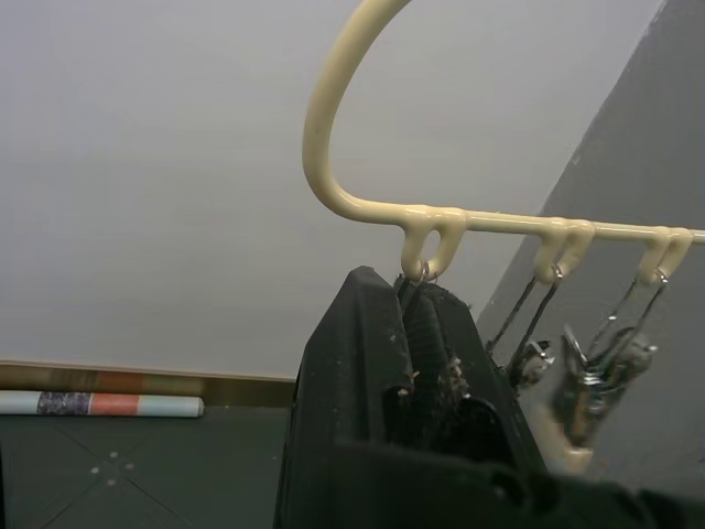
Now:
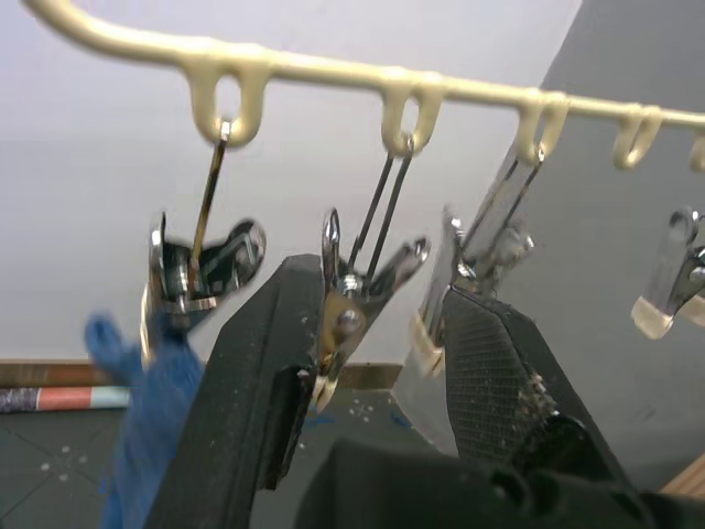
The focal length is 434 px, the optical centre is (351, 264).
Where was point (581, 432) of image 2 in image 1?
on the gripper
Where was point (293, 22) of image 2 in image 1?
hidden
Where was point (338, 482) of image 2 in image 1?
on the gripper
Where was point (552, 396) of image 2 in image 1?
on the gripper
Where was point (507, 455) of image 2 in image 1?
on the gripper
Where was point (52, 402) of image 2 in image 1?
[103, 408]
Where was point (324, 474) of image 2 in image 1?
on the gripper
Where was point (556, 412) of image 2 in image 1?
on the gripper
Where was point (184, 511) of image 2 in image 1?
on the gripper
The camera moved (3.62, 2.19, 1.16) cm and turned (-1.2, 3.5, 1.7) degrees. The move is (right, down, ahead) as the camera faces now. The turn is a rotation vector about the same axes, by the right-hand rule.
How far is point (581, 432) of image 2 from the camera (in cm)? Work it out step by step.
In image 1: it moves with the camera, so can't triangulate
Depth ≈ 6.1 cm
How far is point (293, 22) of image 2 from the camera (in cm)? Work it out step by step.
In image 1: hidden, so can't triangulate
Depth ≈ 68.6 cm
